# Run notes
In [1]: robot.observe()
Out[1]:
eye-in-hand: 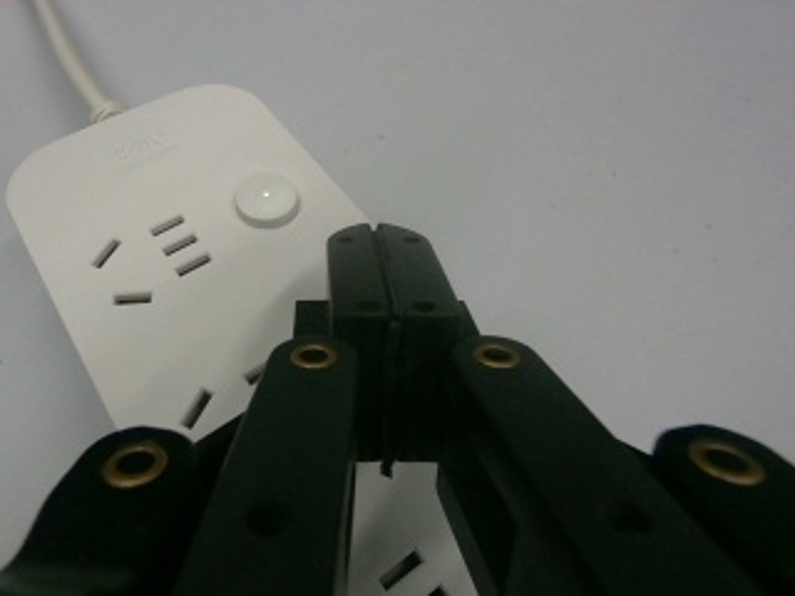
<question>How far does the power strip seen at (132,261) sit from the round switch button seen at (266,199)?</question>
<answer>33mm</answer>
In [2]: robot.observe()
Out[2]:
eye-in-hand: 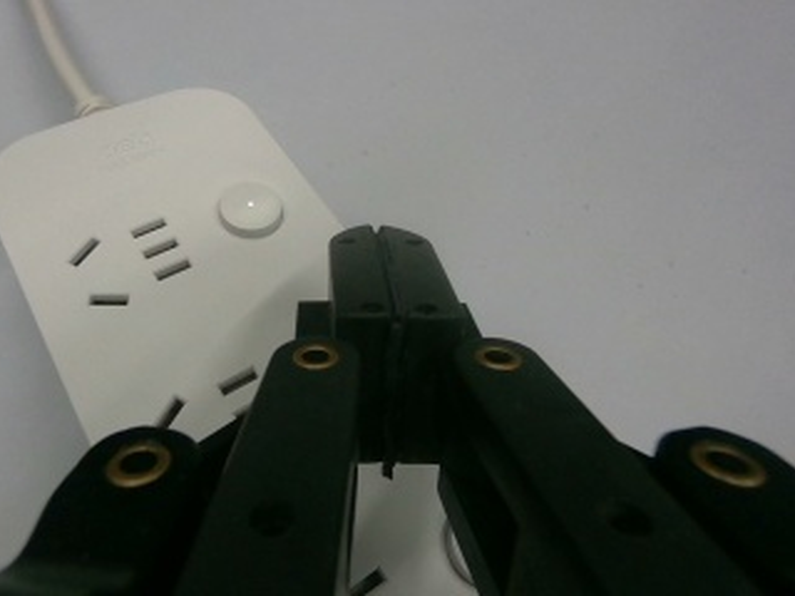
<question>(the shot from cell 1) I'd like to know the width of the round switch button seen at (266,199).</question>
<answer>15mm</answer>
